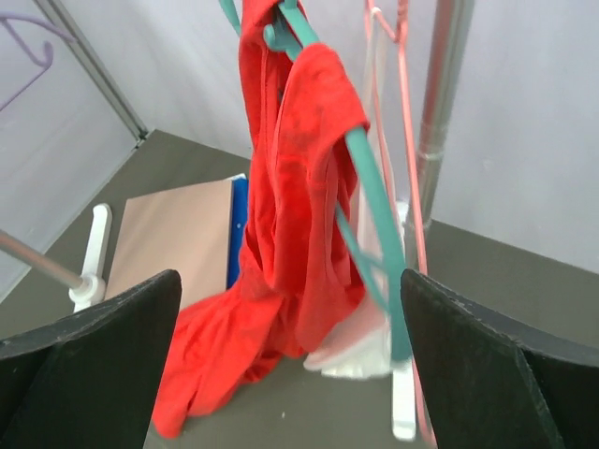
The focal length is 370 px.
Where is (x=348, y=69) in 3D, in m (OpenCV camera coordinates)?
(0.066, -0.213, 0.492)

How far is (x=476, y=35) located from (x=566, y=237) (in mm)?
342

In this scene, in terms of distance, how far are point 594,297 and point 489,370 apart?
62.3 centimetres

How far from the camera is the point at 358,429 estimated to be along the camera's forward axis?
0.507 metres

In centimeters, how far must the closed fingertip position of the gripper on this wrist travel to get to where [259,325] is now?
32.6

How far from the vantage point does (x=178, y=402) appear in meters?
0.508

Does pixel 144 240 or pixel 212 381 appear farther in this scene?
pixel 144 240

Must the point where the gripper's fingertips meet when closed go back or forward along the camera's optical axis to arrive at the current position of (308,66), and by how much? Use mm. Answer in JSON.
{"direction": "forward", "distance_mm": 35}

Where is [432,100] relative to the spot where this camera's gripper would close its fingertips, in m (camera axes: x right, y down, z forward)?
(0.092, -0.104, 0.091)

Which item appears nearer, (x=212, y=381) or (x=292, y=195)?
(x=292, y=195)

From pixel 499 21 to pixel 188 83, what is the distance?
52.1 centimetres

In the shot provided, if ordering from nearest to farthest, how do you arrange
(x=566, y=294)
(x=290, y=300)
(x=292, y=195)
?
(x=292, y=195) < (x=290, y=300) < (x=566, y=294)

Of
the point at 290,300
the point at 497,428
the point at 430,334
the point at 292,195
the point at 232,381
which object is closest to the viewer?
the point at 497,428

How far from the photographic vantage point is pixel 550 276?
574 millimetres

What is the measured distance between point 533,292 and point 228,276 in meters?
0.489

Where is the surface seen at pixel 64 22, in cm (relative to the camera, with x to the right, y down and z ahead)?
(-43.8, -38.1, 67.4)

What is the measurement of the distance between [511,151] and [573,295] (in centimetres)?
26.7

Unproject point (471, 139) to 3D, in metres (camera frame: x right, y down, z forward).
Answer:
(0.226, -0.116, 0.479)

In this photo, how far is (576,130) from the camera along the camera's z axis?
401 millimetres

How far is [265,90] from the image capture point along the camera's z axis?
0.810ft

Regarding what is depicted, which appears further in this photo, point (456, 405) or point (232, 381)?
point (232, 381)

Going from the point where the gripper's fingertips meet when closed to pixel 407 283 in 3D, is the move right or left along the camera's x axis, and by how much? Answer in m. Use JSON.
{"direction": "right", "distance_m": 0.045}

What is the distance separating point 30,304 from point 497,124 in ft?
2.734

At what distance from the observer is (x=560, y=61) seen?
35.4 centimetres

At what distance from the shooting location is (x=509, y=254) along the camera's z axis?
60.2 cm

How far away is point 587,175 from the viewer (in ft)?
1.443

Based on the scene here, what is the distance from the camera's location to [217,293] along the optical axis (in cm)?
60.6
